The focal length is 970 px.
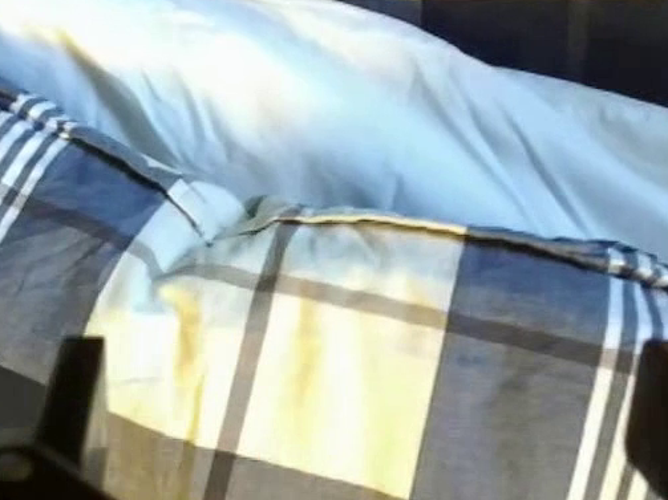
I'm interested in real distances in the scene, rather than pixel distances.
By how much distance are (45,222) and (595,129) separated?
277 mm

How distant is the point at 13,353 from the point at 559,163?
0.929ft

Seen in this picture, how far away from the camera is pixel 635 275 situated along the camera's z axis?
42.0 centimetres

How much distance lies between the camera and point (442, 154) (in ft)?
1.650

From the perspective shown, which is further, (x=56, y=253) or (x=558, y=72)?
(x=558, y=72)

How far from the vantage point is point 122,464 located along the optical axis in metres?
0.416

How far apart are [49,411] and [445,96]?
0.407m

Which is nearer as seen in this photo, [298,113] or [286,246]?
[286,246]

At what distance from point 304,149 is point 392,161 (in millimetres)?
44

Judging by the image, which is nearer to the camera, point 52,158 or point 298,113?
point 52,158

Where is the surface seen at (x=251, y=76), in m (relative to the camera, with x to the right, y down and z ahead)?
(-0.042, -0.088, 0.497)

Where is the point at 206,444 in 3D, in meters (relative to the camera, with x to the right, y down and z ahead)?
(-0.054, 0.083, 0.410)

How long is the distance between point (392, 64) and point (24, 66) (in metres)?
0.193

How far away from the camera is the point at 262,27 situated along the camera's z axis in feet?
1.660

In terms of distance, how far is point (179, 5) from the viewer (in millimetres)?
505

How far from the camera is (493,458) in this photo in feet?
1.328

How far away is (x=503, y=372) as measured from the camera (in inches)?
15.94

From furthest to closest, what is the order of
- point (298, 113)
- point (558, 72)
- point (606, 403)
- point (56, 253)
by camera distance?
1. point (558, 72)
2. point (298, 113)
3. point (56, 253)
4. point (606, 403)

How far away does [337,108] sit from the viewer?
500 mm

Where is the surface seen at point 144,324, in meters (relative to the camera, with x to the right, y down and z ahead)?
(-0.083, 0.032, 0.416)

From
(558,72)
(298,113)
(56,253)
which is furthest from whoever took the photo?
(558,72)

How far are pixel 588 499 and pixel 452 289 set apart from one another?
97 millimetres

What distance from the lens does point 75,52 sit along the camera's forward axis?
0.498m
